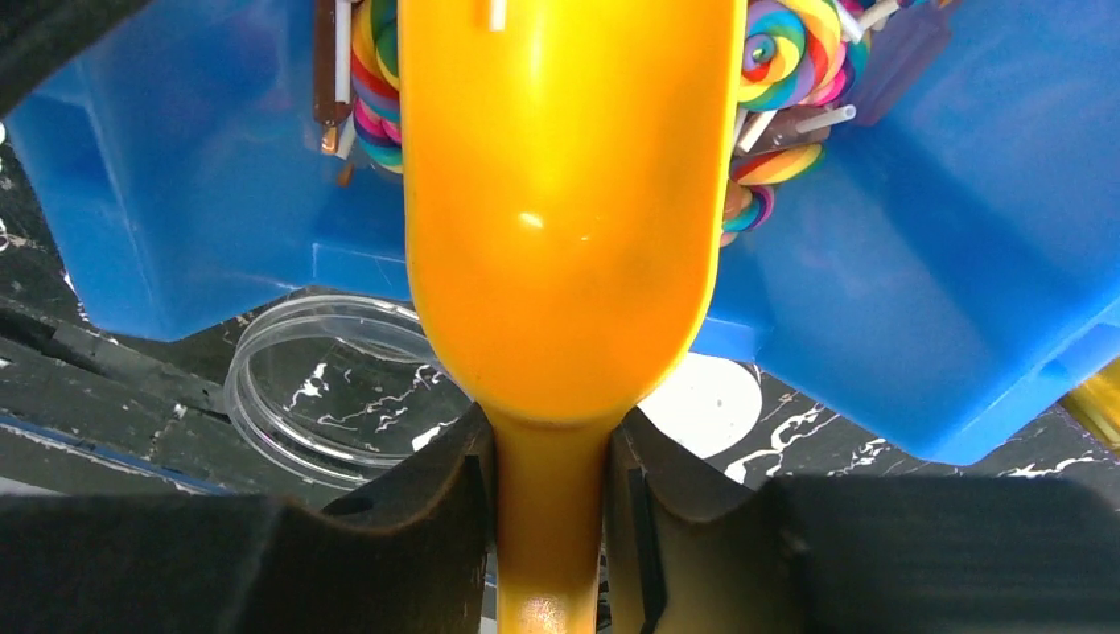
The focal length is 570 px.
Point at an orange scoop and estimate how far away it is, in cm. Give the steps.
Position in the image: (561, 172)
Edge pixels: (420, 317), (704, 317)
Apparent span = 704 - 420 = 284 px
True span ≈ 5.3 cm
Depth = focal length · true span / apparent span = 570 · 5.3 / 284 = 10.6 cm
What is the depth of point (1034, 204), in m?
0.090
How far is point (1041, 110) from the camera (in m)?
0.090
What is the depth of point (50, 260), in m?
0.212
